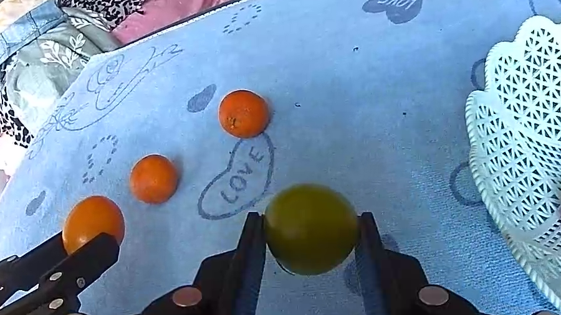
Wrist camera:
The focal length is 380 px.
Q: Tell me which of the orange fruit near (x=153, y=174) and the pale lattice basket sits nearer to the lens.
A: The pale lattice basket
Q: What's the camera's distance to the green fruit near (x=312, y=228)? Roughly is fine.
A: 11 centimetres
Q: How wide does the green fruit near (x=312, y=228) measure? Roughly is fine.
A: 3 centimetres
